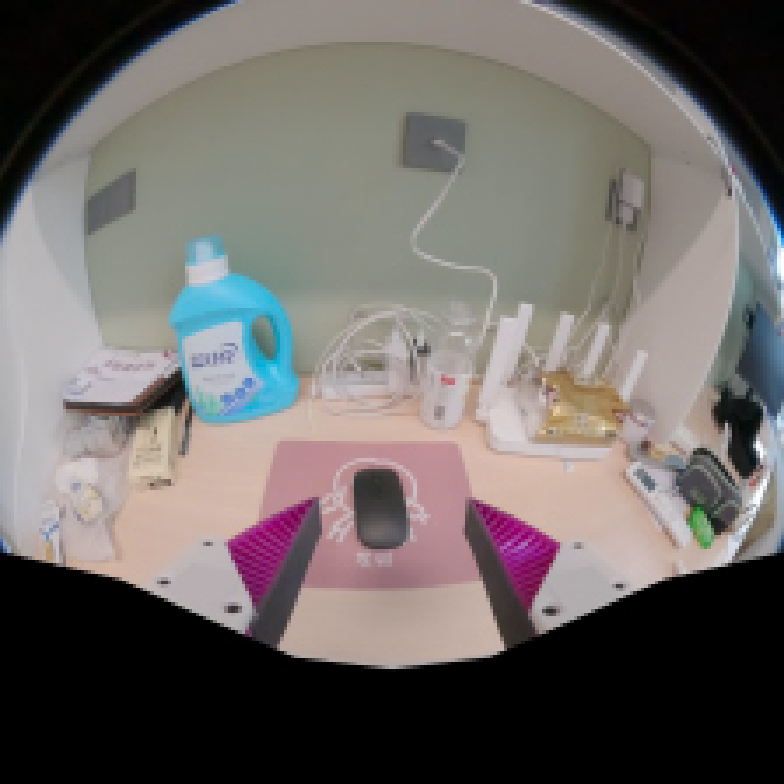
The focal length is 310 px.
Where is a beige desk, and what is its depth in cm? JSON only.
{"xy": [211, 484], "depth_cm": 34.1}
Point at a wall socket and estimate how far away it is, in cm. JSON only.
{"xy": [435, 145], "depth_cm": 31.5}
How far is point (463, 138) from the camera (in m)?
0.312
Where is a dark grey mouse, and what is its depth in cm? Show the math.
Location: (383, 512)
Endpoints: (355, 509), (404, 509)
Size in the image = 404 - 355 = 49 px
Actual size: about 5.4 cm
Distance from the camera = focal length * actual size / size in the image = 310 * 5.4 / 49 = 34.2 cm
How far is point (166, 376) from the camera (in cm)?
40.2
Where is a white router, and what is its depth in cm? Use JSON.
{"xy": [509, 435], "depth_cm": 40.9}
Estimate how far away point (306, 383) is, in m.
0.531
